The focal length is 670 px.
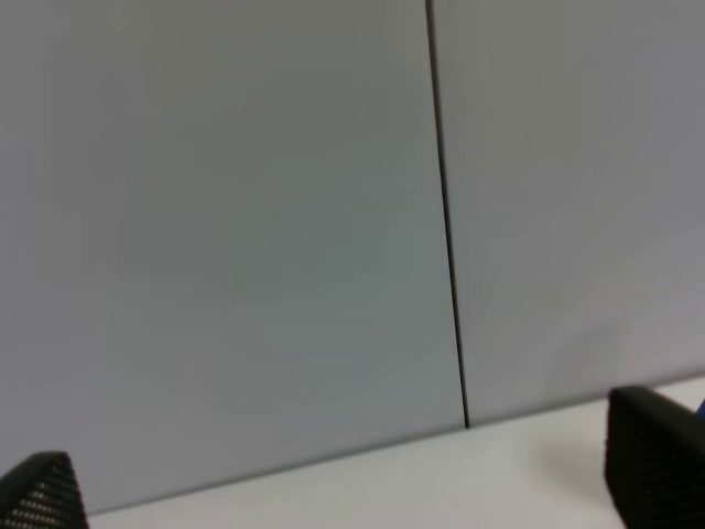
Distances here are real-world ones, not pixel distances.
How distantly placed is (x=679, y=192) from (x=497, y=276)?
15.8cm

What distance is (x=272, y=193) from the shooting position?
486mm

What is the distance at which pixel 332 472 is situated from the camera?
0.59m

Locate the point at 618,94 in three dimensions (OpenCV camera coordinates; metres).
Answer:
(0.195, -0.121, 0.494)

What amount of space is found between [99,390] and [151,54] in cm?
27.0

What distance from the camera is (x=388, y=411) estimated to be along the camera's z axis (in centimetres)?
59.2

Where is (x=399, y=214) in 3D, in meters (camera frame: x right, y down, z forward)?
(0.037, -0.035, 0.509)

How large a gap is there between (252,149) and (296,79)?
5.7cm

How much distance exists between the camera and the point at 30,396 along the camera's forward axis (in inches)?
20.97

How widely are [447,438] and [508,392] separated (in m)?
0.07

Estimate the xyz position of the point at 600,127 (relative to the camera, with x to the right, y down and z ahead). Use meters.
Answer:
(0.186, -0.099, 0.504)

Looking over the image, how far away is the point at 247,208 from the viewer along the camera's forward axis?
19.22 inches

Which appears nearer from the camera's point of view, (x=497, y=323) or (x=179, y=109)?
(x=179, y=109)

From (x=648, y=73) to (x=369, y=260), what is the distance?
9.61 inches

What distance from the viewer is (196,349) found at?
534 millimetres

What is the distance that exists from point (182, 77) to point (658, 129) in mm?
351

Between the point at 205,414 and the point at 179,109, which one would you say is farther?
the point at 205,414

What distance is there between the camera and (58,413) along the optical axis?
546mm

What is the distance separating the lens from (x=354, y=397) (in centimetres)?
57.7

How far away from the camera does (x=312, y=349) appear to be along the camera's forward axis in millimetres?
541
